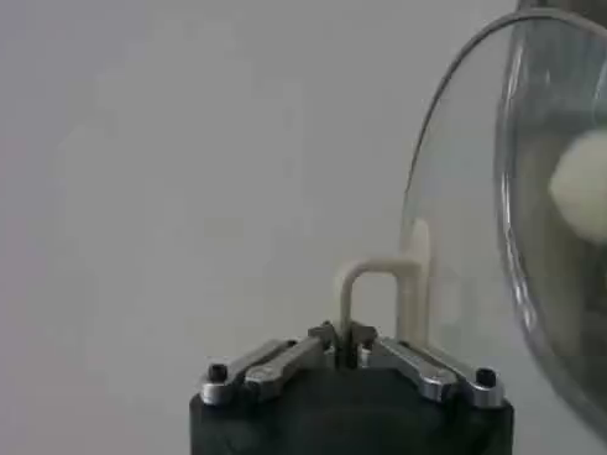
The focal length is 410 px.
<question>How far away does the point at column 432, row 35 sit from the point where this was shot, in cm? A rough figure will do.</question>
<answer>Roughly 48 centimeters from the viewpoint.</answer>
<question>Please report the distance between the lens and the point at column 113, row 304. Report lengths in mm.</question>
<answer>Its depth is about 541 millimeters.</answer>
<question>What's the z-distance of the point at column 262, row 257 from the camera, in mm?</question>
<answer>Maybe 527 millimeters.</answer>
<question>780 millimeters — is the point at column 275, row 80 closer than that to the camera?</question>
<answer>yes</answer>
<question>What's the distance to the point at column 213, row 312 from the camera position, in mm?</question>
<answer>Somewhere near 536 millimeters.</answer>
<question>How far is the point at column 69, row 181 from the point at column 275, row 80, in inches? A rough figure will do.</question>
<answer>I get 11 inches.</answer>
